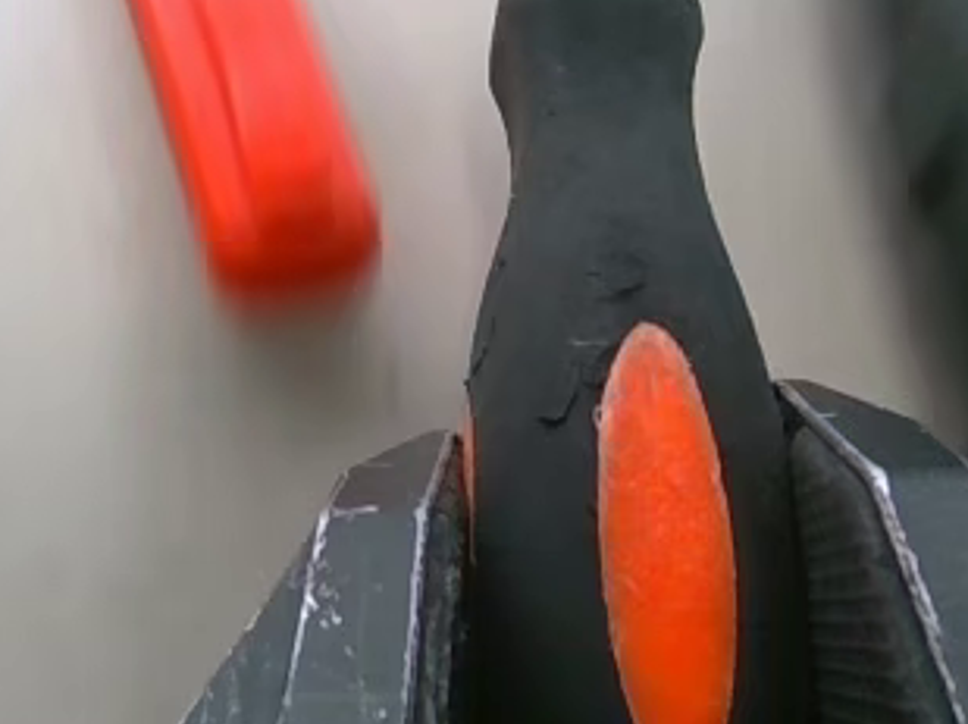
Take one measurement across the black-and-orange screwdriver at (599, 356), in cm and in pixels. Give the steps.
True size ≈ 2.1 cm
Edge pixels: (472, 364), (759, 346)
Apparent size = √((759 - 472)² + (364 - 346)²) = 288 px
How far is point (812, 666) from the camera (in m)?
0.078
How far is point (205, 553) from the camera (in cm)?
11.2
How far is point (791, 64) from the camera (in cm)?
15.3
